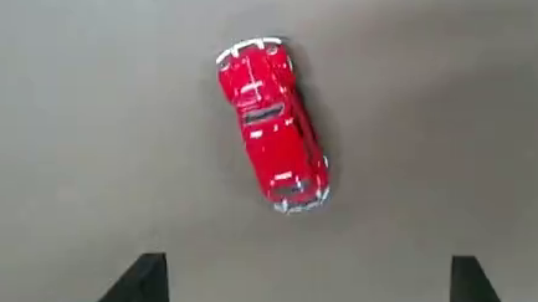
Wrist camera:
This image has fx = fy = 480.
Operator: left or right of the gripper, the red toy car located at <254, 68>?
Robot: I'm going with left.
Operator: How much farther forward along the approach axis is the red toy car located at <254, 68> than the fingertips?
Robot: The red toy car located at <254, 68>: 14.3 cm.
